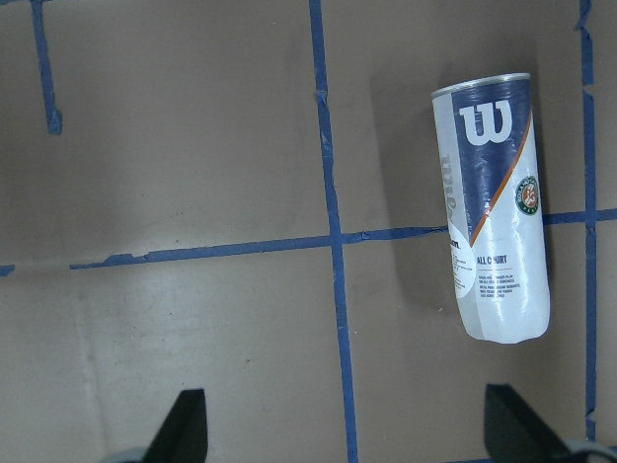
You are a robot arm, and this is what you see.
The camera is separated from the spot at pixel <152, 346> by 0.439 m.
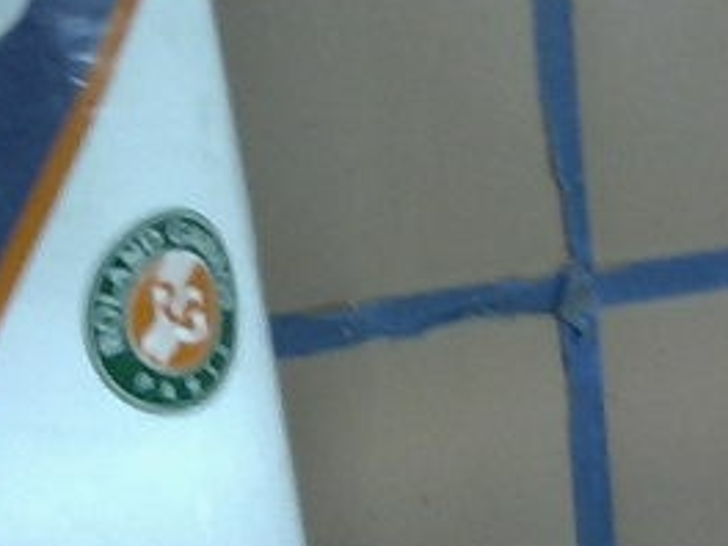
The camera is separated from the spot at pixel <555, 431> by 0.299 m.
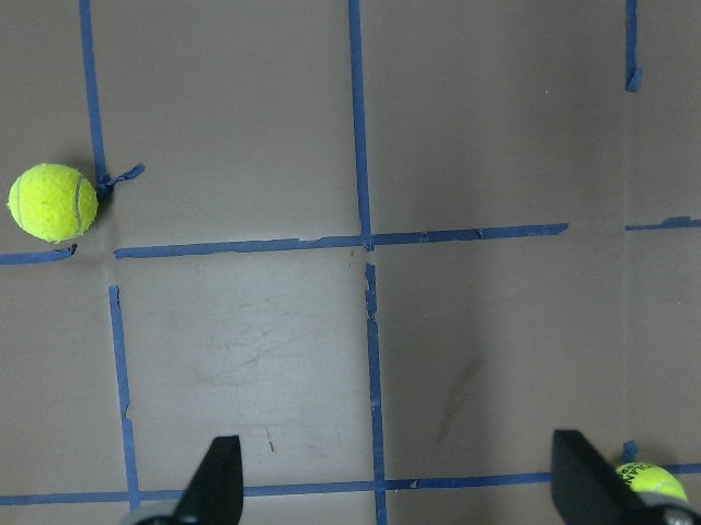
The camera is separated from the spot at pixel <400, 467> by 0.492 m.
